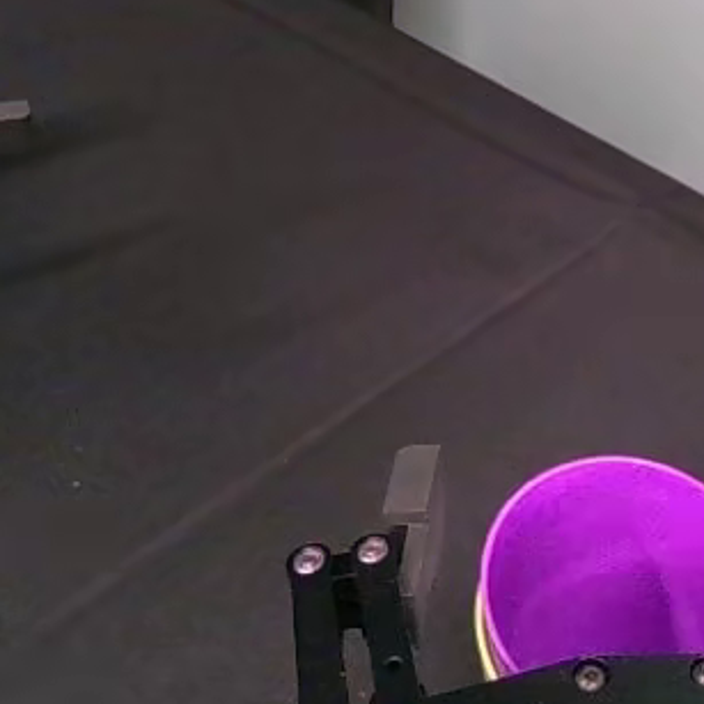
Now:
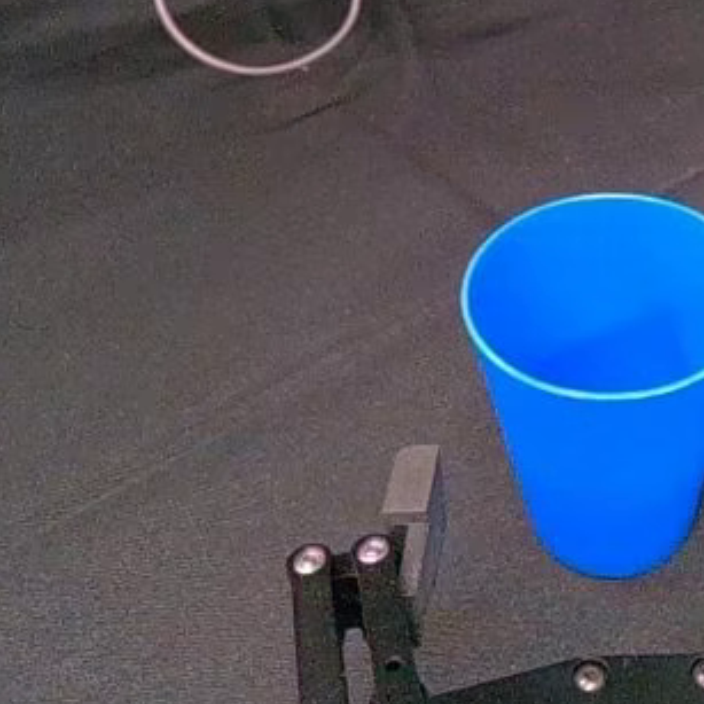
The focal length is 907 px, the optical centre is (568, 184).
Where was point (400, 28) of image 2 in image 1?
out of view
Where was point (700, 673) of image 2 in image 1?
on the gripper
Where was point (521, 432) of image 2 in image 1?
out of view
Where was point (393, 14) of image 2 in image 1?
out of view
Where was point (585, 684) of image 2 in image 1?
on the gripper
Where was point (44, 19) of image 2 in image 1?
out of view
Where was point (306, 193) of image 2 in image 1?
out of view
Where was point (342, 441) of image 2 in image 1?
out of view
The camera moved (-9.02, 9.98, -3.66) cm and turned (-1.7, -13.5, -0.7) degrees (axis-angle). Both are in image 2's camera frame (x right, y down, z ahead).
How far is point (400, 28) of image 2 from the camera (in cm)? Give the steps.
Same point in image 1: out of view, so can't triangulate
Depth by eye ≈ 47.0 cm
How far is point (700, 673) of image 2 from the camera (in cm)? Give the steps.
Same point in image 1: it moves with the camera, so can't triangulate
Depth by eye ≈ 11.9 cm
